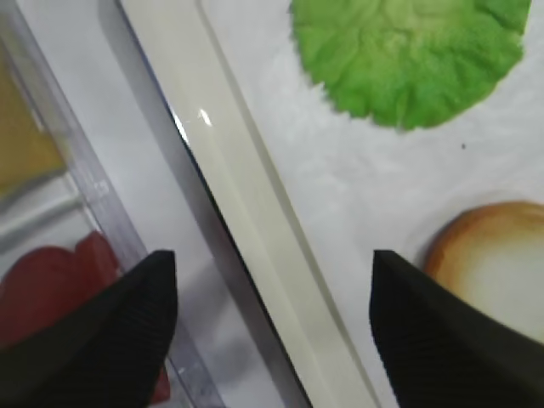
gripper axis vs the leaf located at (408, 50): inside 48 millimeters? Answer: no
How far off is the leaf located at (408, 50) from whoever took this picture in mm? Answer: around 209 millimeters
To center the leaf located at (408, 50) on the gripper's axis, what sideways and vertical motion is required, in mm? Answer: right by 68 millimeters / up by 56 millimeters
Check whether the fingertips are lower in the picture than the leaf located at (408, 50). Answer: yes
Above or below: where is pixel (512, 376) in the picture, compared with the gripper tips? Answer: below
